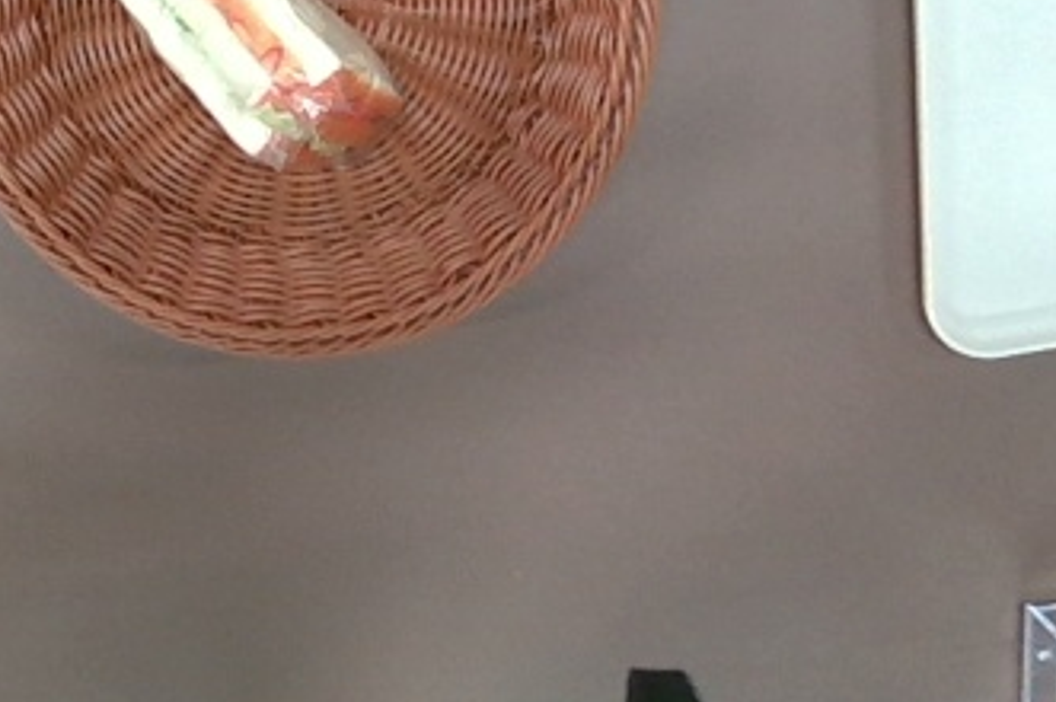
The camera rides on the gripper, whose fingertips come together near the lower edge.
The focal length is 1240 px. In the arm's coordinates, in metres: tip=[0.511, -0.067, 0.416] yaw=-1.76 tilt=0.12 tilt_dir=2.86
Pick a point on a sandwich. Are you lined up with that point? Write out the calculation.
Sandwich: at (240, 14)
Where the gripper would land: (338, 151)
Gap right in the image ~ -0.032 m
Gap up in the image ~ 0.066 m
Image right, in the arm's axes = (cos(yaw), sin(yaw)) = (cos(-1.76), sin(-1.76)) = (-0.188, -0.982)
Image up, in the arm's axes = (-sin(yaw), cos(yaw)) = (0.982, -0.188)
Move = gap right * image right + gap up * image up = -0.032 * (-0.188, -0.982) + 0.066 * (0.982, -0.188) = (0.071, 0.019) m
New position = tip + move = (0.511, -0.067) + (0.071, 0.019) = (0.582, -0.048) m
Length of the move = sqrt(0.071**2 + 0.019**2) = 0.073 m
Lined up (within 0.02 m)? 0.073 >= 0.02, so no
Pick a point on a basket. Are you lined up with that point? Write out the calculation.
Basket: at (23, 119)
Where the gripper would land: (338, 151)
Gap right in the image ~ -0.133 m
Gap up in the image ~ 0.019 m
Image right, in the arm's axes = (cos(yaw), sin(yaw)) = (cos(-1.76), sin(-1.76)) = (-0.188, -0.982)
Image up, in the arm's axes = (-sin(yaw), cos(yaw)) = (0.982, -0.188)
Move = gap right * image right + gap up * image up = -0.133 * (-0.188, -0.982) + 0.019 * (0.982, -0.188) = (0.044, 0.127) m
New position = tip + move = (0.511, -0.067) + (0.044, 0.127) = (0.555, 0.060) m
Length of the move = sqrt(0.044**2 + 0.127**2) = 0.134 m
Lined up (within 0.02 m)? 0.134 >= 0.02, so no
